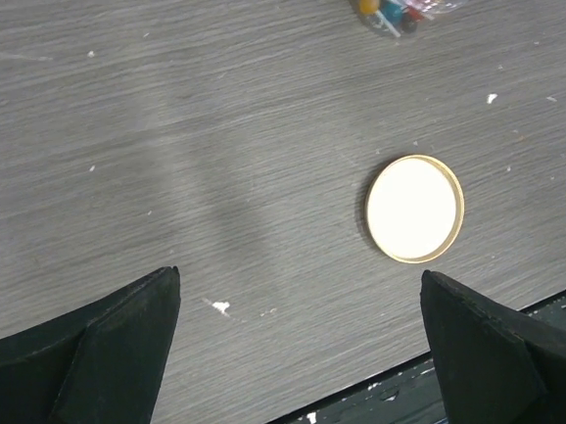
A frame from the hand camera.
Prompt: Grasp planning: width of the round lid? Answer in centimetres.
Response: 8.6 centimetres

